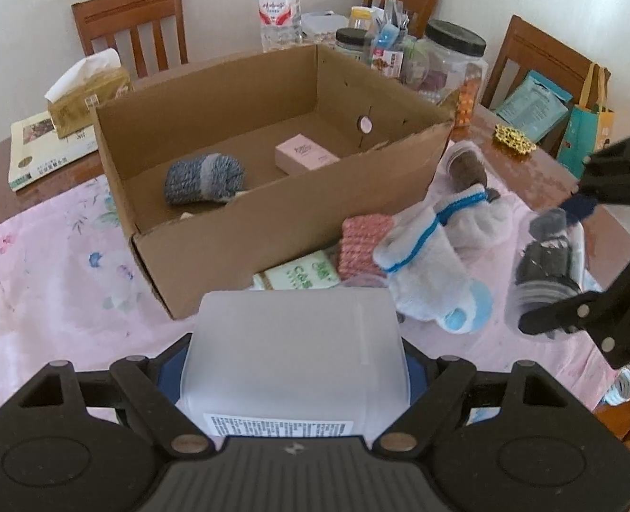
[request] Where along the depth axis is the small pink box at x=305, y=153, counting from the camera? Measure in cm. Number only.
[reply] 36.7
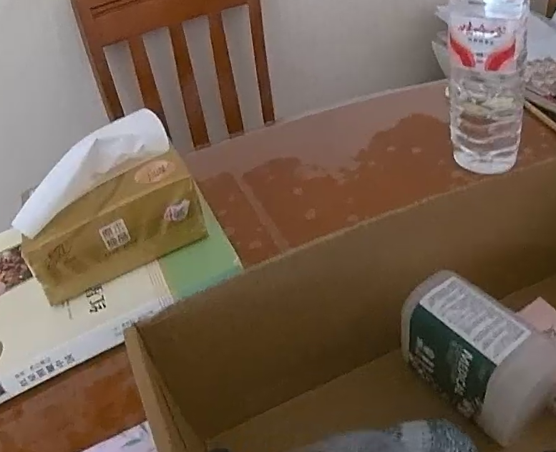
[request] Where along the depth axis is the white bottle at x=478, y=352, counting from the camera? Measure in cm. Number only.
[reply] 23.3
